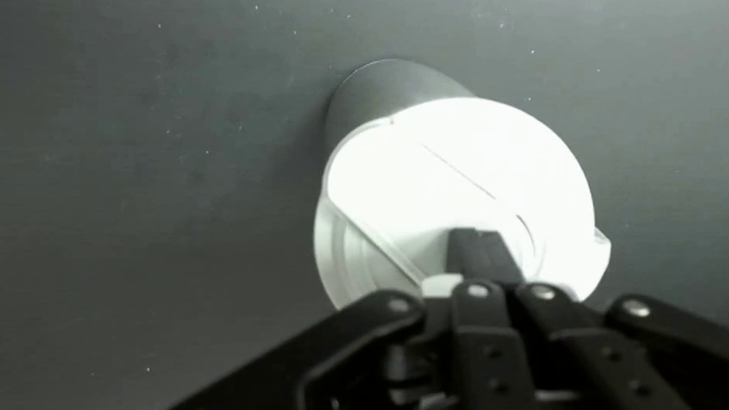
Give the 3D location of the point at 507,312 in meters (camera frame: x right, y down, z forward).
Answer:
(0.030, 0.023, 0.120)

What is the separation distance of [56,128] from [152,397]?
8.79 inches

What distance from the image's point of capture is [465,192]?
0.560 feet

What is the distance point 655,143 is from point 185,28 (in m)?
0.344

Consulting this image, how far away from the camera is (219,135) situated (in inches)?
16.00

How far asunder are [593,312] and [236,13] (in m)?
0.328

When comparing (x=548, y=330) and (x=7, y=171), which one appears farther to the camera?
(x=7, y=171)

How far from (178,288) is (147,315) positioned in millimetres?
33

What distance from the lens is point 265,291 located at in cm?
44.3

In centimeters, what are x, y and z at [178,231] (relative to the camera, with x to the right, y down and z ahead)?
(-13.8, 2.0, 42.6)

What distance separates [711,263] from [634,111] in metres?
0.145

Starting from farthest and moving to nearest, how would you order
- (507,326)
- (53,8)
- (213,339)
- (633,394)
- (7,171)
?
(213,339), (7,171), (53,8), (507,326), (633,394)

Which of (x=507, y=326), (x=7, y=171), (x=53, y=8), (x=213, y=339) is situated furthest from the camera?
(x=213, y=339)

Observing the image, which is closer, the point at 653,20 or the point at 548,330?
the point at 548,330

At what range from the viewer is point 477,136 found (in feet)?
0.559

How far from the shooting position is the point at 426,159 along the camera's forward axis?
0.562ft

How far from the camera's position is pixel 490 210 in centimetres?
17.1

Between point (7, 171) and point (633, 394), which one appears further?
point (7, 171)

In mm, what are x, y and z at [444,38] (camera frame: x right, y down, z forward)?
(55, -114, 392)

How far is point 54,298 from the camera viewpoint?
1.436ft

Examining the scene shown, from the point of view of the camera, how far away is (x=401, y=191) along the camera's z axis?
173 millimetres

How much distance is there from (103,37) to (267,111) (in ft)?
0.383

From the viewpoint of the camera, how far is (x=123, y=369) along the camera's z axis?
0.457 m
